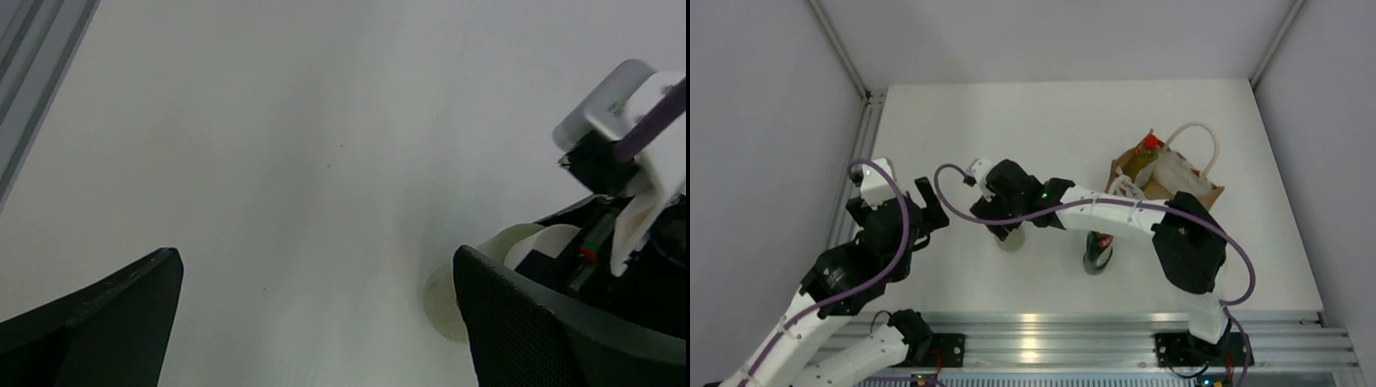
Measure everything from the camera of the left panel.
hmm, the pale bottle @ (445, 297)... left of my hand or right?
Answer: right
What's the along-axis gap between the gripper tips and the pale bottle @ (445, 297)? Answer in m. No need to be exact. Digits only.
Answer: 0.09
